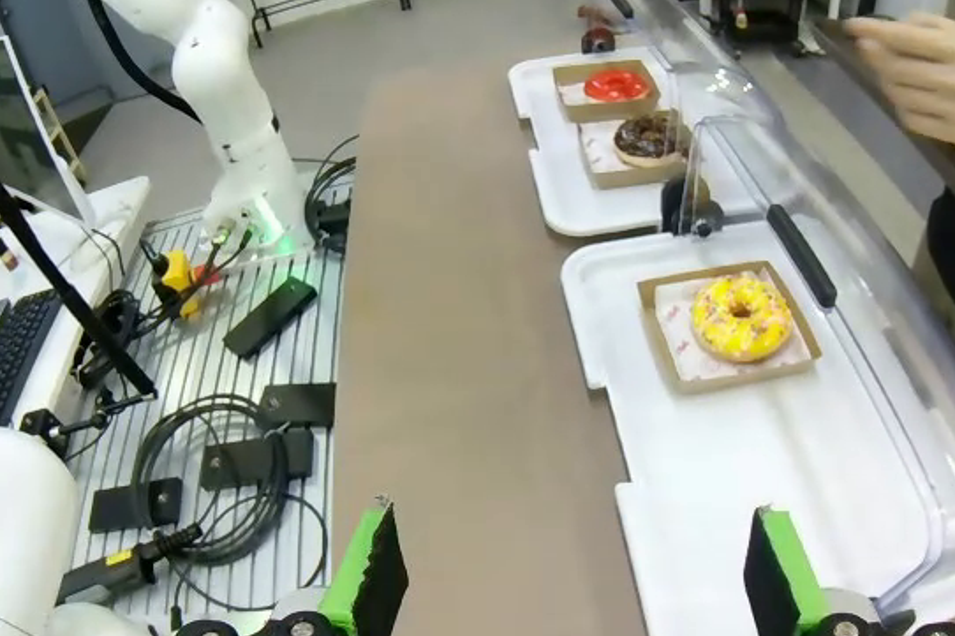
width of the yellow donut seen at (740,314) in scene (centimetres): 9
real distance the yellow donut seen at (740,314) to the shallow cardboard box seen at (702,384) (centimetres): 9
